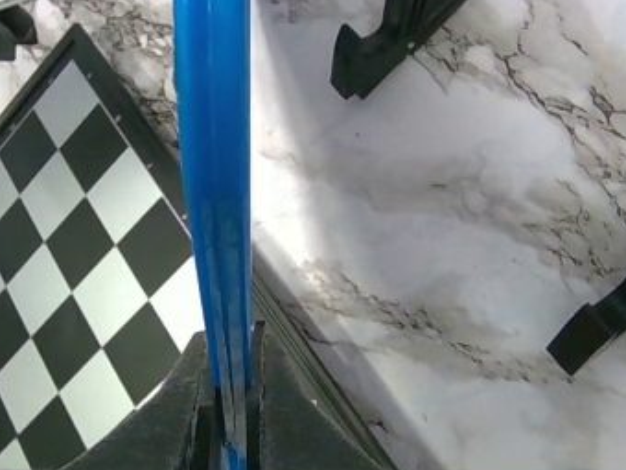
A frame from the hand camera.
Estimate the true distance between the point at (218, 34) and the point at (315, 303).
Roughly 0.252 meters in a straight line.

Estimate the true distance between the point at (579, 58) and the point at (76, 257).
Roughly 0.248 meters in a straight line.

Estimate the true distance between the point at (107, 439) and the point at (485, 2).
Roughly 0.270 meters in a straight line.

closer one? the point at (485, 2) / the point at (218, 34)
The nearer one is the point at (218, 34).

